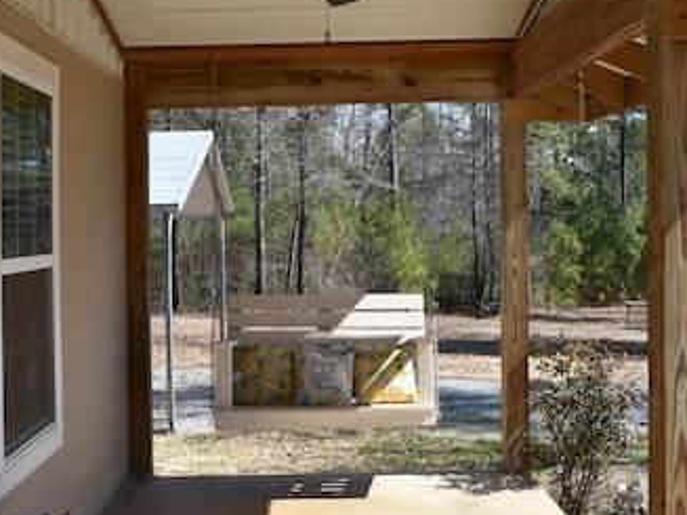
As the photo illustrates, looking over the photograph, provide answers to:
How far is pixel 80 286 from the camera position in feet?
14.5

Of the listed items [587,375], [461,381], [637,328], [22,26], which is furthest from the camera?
[637,328]

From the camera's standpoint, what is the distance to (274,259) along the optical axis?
1645cm

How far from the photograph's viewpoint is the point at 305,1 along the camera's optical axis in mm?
4830

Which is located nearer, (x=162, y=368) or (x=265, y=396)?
(x=265, y=396)

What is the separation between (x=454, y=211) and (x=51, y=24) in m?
14.2

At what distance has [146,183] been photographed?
218 inches

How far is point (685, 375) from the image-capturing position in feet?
9.35

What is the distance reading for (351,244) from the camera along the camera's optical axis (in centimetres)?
1511

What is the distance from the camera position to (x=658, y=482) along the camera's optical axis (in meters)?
2.92

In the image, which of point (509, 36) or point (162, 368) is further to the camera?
point (162, 368)

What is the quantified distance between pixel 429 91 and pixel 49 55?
238 centimetres

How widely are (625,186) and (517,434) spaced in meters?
12.1

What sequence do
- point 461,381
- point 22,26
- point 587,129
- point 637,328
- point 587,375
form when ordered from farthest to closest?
point 587,129 > point 637,328 > point 461,381 > point 587,375 > point 22,26

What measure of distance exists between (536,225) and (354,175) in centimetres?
332

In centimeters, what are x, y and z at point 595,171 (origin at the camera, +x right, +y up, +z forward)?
(452, 155, 1723)

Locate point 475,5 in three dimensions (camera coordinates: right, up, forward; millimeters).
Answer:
(682, 1300, 4897)

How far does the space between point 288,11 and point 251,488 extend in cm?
264

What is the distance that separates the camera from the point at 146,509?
5023mm

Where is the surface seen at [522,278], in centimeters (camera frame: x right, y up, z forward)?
(103, -12, 557)

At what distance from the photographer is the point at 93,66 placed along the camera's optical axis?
4.72 m

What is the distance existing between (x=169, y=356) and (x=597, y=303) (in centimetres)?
925
